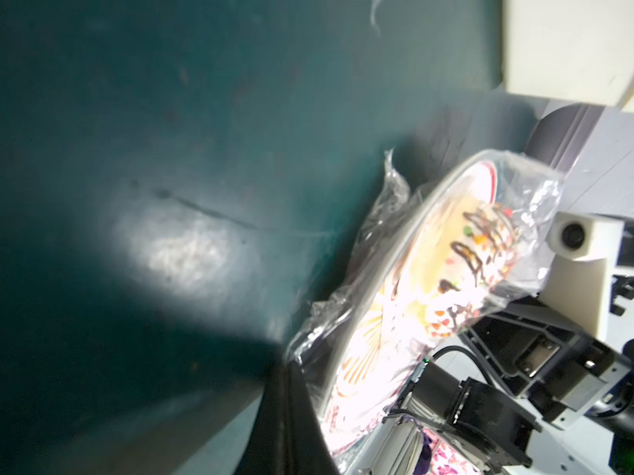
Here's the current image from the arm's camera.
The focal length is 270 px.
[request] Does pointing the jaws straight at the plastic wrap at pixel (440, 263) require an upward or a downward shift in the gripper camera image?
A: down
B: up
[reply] B
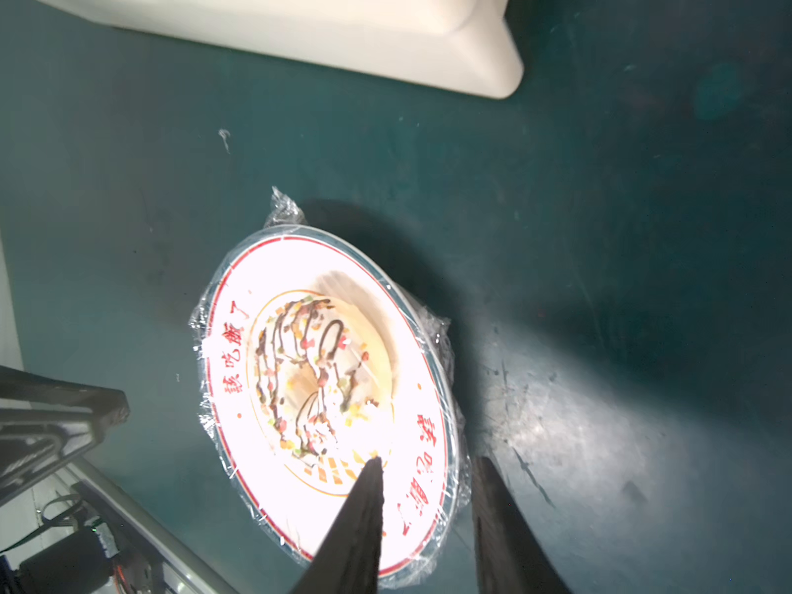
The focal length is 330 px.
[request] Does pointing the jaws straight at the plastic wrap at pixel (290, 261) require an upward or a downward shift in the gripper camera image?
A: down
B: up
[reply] B
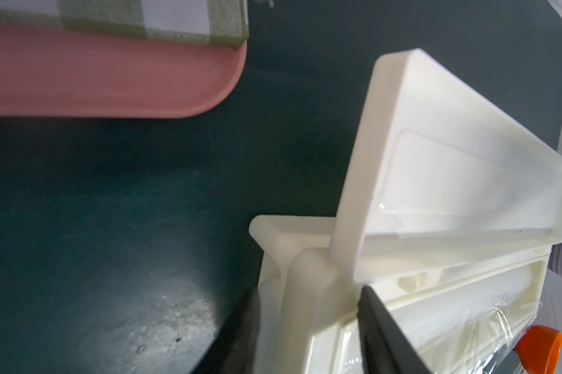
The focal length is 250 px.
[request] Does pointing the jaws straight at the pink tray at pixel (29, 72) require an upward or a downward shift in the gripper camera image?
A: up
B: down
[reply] A
